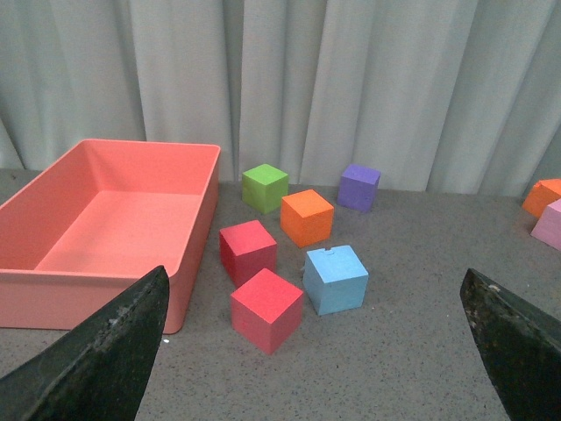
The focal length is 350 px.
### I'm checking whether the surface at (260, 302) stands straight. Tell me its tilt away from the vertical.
88°.

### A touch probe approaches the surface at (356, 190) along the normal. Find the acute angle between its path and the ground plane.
3°.

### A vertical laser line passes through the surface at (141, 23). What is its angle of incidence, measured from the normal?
89°.

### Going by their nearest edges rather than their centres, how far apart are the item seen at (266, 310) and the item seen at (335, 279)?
0.03 m.

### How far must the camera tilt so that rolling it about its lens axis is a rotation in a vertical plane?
33°.

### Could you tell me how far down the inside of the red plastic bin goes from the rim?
0.10 m.

